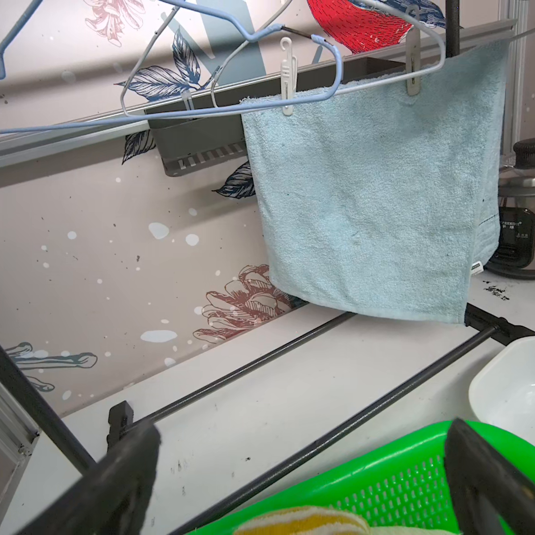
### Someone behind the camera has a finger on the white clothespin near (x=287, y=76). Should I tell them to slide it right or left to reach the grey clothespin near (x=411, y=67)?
right

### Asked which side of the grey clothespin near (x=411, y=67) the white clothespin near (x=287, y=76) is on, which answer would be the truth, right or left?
left

